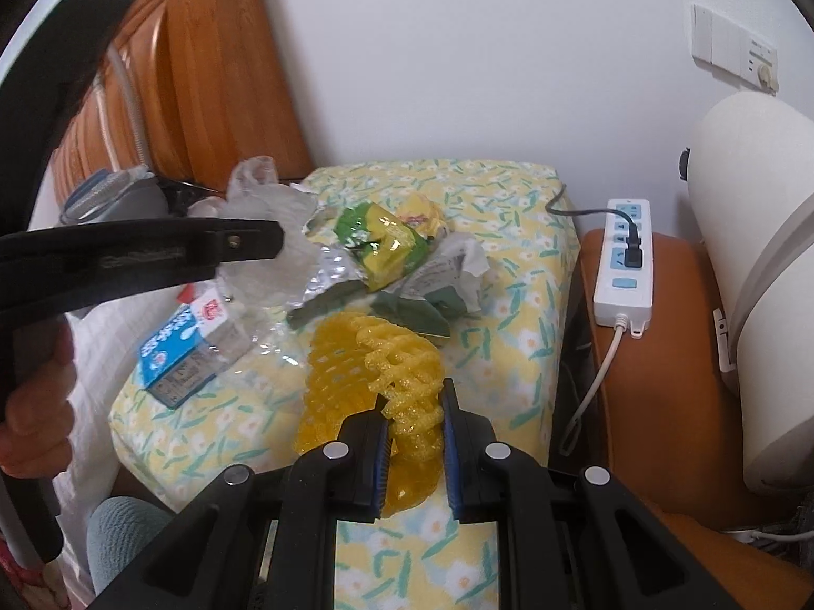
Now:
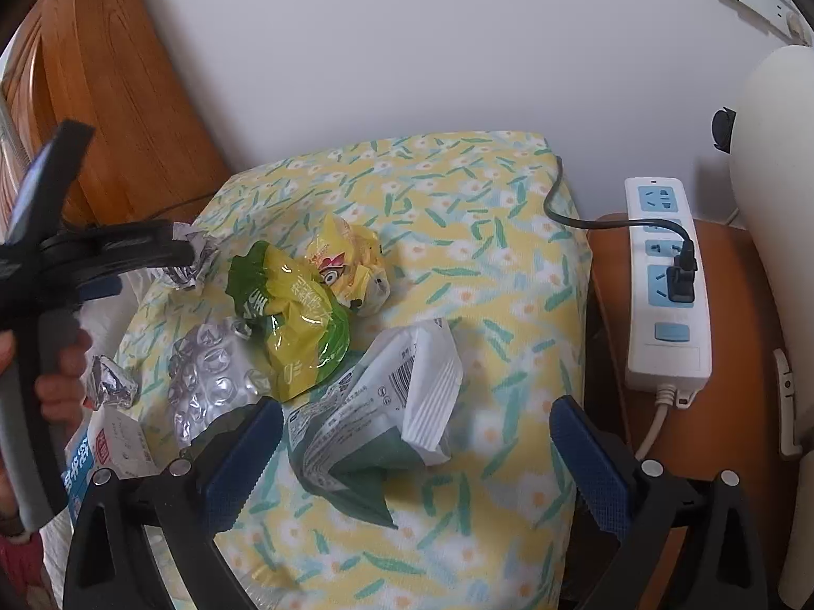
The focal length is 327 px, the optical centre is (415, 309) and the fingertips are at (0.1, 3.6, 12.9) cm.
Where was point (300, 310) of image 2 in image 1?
[393, 238]
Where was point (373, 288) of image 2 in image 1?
[440, 231]
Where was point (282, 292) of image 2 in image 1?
[379, 230]
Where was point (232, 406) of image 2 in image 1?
[345, 279]
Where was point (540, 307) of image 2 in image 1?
[536, 255]
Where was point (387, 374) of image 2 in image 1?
[452, 256]
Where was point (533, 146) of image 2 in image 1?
[546, 174]
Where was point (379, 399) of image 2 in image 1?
[448, 265]
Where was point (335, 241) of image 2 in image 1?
[418, 207]
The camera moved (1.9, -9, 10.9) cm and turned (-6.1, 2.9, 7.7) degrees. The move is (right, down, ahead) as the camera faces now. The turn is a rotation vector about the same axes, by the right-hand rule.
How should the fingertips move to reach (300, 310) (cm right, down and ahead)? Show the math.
Match in image 1: (393, 238)
Lens distortion: small
With the camera's turn undone = (393, 238) rotated by (6.1, -2.9, -7.7) degrees = (363, 205)
Shift in y = 205 - 310 = -105 px
Pixels from centre = 205 - 309 = -104 px
Depth = (focal length * move down - pixels from centre * move ahead) / shift = (327 * (-9) - (-104) * 10.9) / (-105) = (-2943 - (-1133.6)) / (-105) = -1809.4 / (-105) = 17.2 cm
Right of the camera ≈ -6.4 cm
Down from the camera ≈ 0.1 cm
From the fingertips = (right, down, depth) - fingertips = (-6.4, 0.1, 17.2) - (0.1, 3.6, 12.9) = (-6.5, -3.5, 4.3) cm
Would the fingertips close on that exact spot? no
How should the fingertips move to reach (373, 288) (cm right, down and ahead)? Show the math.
Match in image 1: (440, 231)
Lens distortion: small
With the camera's turn undone = (440, 231) rotated by (6.1, -2.9, -7.7) degrees = (411, 192)
Shift in y = 192 - 288 = -96 px
Pixels from centre = 192 - 309 = -117 px
Depth = (focal length * move down - pixels from centre * move ahead) / shift = (327 * (-9) - (-117) * 10.9) / (-96) = (-2943 - (-1275.3)) / (-96) = -1667.7 / (-96) = 17.4 cm
Right of the camera = (x - centre x) * depth / focal length = (373 - 415) * 17.4 / 327 = -2.2 cm
Down from the camera = (y - centre y) * depth / focal length = (288 - 309) * 17.4 / 327 = -1.1 cm
From the fingertips = (right, down, depth) - fingertips = (-2.2, -1.1, 17.4) - (0.1, 3.6, 12.9) = (-2.3, -4.7, 4.5) cm
Would the fingertips close on that exact spot? no
